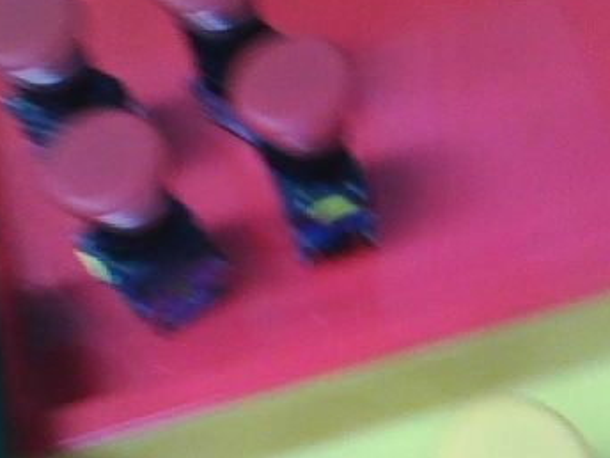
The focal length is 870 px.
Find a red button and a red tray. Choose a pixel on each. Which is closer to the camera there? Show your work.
Red button: at (109, 160), depth: about 25.9 cm
Red tray: at (605, 105), depth: about 33.8 cm
Depths: 25.9 < 33.8
Closer to the camera: red button
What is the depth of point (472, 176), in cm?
33.3
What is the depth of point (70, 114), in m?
0.311
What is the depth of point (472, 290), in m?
0.281
